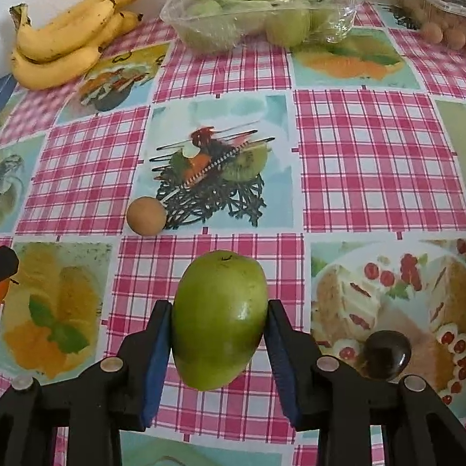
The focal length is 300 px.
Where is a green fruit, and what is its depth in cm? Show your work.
Location: (220, 302)
Endpoints: (173, 308), (261, 334)
Size in pixels = sqrt((261 - 173)**2 + (334 - 308)**2) = 92 px
True size ~ 3.3 cm
Depth = focal length * true size / size in pixels = 300 * 3.3 / 92 = 10.8 cm
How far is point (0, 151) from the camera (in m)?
0.296
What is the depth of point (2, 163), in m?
0.284
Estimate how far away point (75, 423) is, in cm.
5.3
